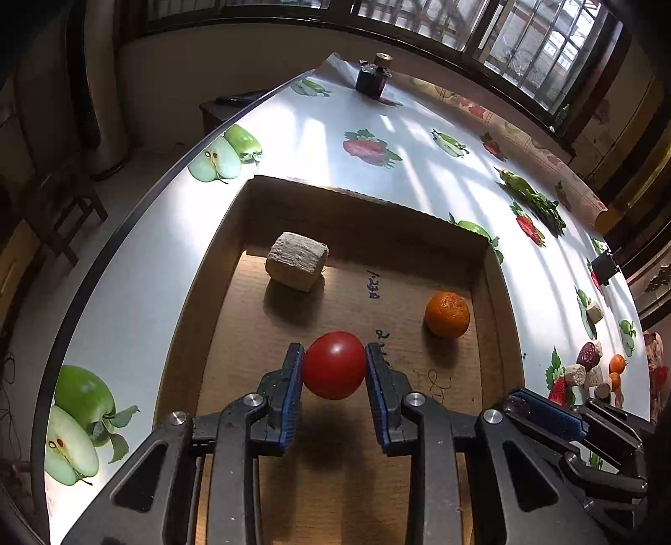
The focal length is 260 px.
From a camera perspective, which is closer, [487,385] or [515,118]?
[487,385]

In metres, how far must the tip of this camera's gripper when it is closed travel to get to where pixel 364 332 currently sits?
0.04

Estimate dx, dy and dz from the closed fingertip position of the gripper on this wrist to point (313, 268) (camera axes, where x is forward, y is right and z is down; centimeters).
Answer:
(1.4, -1.2, -4.3)

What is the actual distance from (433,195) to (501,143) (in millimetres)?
406

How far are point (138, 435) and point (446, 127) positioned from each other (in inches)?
24.13

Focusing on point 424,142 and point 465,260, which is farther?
point 424,142

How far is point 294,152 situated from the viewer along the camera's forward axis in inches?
9.73

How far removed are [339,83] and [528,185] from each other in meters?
0.40

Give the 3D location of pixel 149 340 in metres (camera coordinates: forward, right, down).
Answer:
(0.124, -0.112, 0.035)

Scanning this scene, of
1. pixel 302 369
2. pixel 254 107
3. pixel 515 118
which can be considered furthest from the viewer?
pixel 515 118

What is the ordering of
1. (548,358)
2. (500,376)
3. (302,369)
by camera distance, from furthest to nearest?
(548,358) → (500,376) → (302,369)

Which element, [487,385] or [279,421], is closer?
[279,421]

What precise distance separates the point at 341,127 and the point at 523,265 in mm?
293

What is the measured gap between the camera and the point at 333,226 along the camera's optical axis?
190 millimetres

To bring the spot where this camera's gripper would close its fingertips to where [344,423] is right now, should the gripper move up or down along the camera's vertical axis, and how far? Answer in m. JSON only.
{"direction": "down", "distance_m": 0.045}

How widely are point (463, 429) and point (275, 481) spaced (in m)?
0.10

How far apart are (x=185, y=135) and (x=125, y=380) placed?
65.25 inches

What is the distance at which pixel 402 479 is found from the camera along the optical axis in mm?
117

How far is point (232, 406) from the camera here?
73mm

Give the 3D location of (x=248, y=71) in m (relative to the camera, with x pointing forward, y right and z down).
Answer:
(0.873, -0.409, -1.010)

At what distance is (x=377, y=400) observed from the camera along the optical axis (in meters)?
0.08

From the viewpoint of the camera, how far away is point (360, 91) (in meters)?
0.41

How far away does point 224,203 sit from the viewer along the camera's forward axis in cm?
18.7

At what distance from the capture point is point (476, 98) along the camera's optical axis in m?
0.80

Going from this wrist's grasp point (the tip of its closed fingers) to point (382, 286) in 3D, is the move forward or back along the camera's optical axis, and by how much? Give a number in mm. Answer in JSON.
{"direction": "forward", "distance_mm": 51}

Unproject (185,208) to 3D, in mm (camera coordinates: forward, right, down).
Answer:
(162, -111, -55)

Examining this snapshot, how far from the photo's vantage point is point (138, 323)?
123 millimetres
